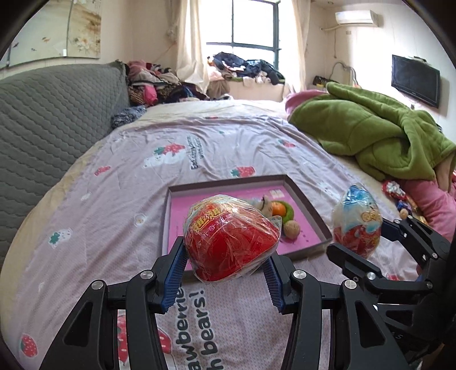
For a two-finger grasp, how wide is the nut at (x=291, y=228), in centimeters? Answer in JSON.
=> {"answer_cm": 3.2}
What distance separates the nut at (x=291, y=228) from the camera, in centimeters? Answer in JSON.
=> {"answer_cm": 29.9}
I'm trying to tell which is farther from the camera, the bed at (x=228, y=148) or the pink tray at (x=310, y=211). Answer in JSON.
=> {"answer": "bed"}
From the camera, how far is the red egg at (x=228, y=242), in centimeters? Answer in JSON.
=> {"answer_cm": 8.4}
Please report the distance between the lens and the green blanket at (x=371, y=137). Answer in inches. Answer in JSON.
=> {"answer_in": 18.8}
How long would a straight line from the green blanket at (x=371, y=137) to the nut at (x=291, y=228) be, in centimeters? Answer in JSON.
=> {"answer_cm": 55.8}
